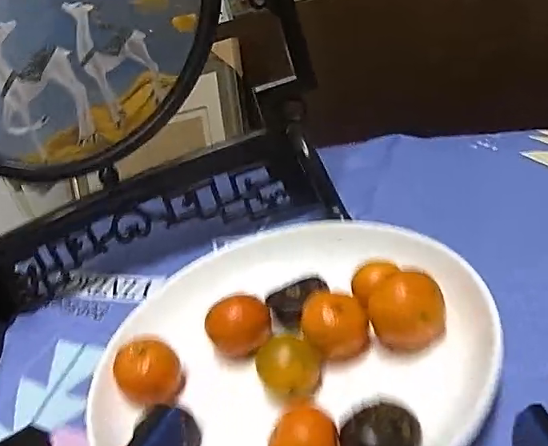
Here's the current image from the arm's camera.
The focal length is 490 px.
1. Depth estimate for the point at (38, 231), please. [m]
0.440
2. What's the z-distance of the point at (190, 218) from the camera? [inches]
18.3
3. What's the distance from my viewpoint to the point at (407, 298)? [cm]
26.3
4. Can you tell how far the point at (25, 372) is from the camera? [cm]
38.9
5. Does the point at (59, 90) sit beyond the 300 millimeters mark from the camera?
yes
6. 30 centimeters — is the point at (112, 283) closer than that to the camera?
no
